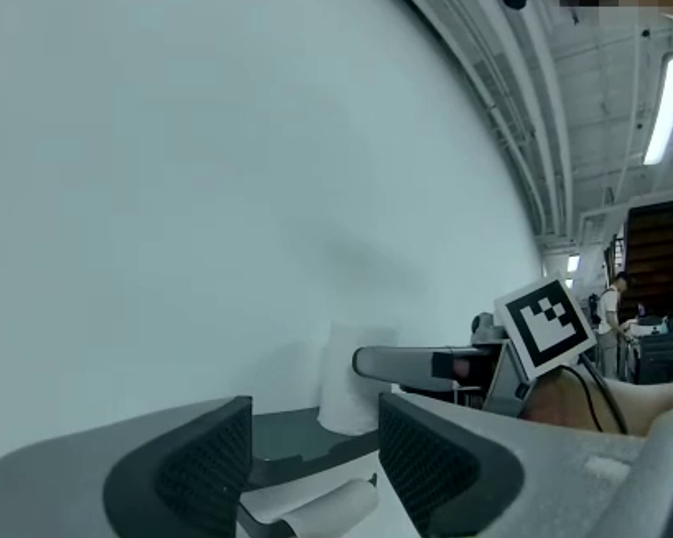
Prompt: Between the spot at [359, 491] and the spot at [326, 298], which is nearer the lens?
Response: The spot at [359, 491].

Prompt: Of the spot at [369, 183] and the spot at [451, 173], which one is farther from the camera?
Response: The spot at [451, 173].

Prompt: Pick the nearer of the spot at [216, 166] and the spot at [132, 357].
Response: The spot at [132, 357].

